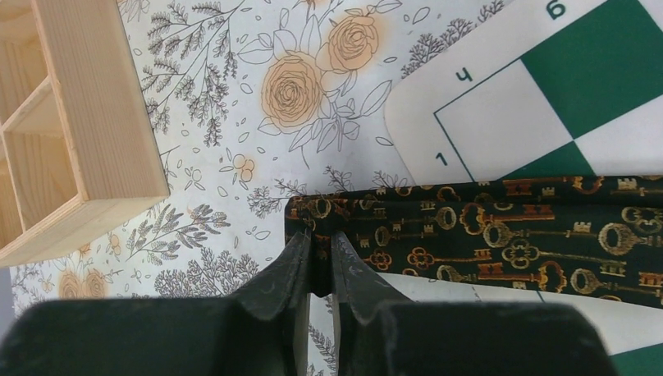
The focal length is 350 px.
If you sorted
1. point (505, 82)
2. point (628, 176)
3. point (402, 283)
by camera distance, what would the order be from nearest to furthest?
point (628, 176), point (505, 82), point (402, 283)

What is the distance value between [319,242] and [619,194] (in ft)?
0.349

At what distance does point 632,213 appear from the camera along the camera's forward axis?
0.114m

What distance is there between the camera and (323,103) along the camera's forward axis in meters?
0.180

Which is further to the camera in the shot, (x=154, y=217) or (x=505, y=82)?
(x=154, y=217)

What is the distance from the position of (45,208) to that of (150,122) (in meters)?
0.092

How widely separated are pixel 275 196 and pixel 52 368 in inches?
6.56

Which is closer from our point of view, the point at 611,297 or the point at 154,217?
the point at 611,297

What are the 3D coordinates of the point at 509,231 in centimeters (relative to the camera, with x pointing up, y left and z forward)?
(-1.6, -6.6, 13.0)

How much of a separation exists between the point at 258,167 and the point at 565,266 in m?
0.151

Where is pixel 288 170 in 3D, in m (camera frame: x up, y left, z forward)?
(0.009, 0.023, 0.191)

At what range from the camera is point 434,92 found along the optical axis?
0.153m

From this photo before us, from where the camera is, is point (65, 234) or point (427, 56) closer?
point (427, 56)

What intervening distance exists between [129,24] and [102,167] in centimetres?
11.7

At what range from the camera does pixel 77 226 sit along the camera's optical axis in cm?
23.1

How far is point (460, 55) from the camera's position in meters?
0.147

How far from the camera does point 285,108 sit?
0.190 metres

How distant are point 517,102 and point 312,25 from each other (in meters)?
0.105

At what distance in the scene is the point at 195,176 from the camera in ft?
0.737

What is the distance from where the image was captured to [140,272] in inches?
10.05

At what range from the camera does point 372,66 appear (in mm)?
167

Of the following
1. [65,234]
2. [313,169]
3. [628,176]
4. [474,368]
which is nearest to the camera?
[474,368]

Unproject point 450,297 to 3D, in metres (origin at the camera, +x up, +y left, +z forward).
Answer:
(-0.048, -0.052, 0.153)
